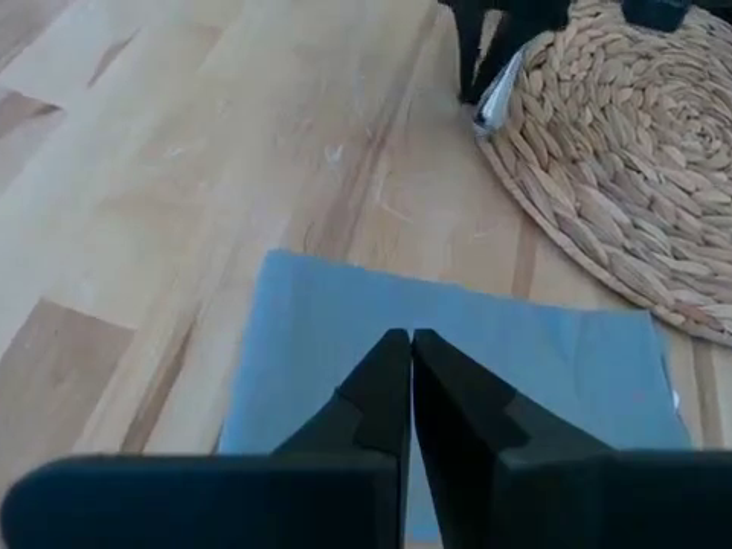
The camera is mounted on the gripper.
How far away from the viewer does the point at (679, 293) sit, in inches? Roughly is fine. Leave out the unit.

11

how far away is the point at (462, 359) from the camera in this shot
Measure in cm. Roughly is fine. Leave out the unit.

9

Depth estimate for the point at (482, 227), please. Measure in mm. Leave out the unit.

283

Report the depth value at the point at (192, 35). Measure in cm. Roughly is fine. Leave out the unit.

30

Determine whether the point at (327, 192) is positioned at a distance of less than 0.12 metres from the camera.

no

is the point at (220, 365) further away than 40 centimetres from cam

no

